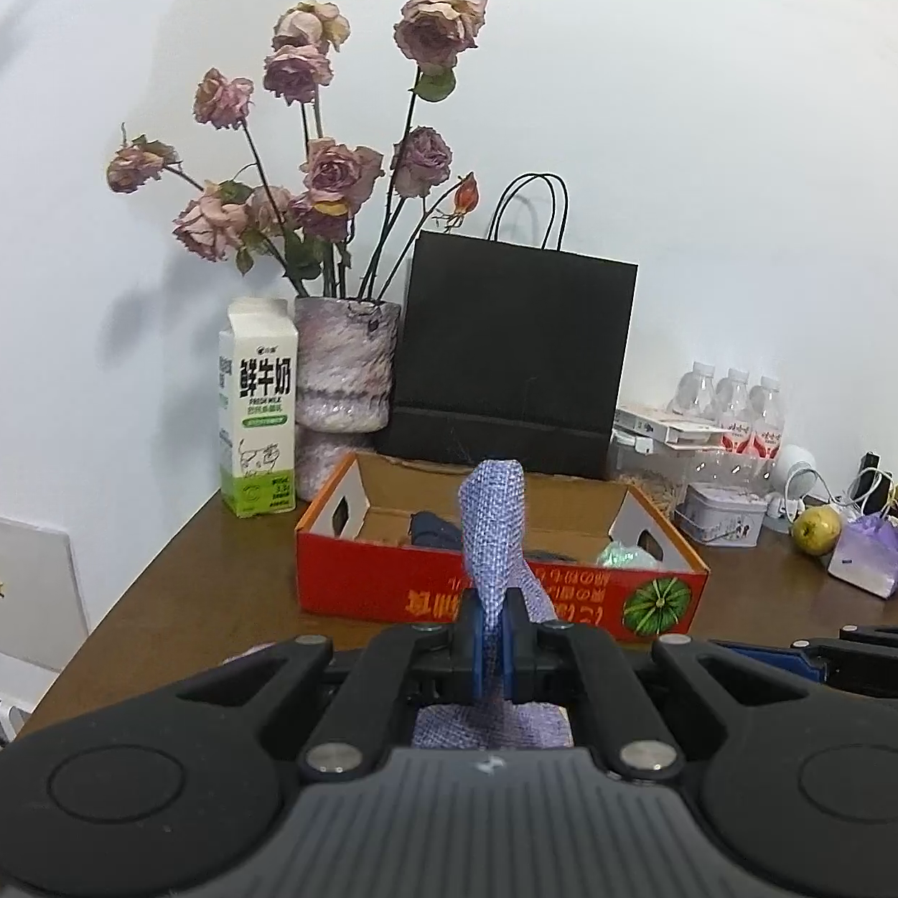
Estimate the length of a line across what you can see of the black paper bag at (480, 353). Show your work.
True span ~ 25.0 cm
Edges: (400, 341), (620, 376)
Span in the image = sqrt((620 - 400)**2 + (376 - 341)**2) = 223 px
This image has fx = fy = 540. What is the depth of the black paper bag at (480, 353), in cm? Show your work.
Depth = focal length * true span / span in the image = 540 * 25.0 / 223 = 60.5 cm
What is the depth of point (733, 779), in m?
0.051
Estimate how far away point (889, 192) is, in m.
0.660
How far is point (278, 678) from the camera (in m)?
0.078
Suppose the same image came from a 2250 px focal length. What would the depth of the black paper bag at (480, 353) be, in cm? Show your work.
Depth = focal length * true span / span in the image = 2250 * 25.0 / 223 = 252.2 cm
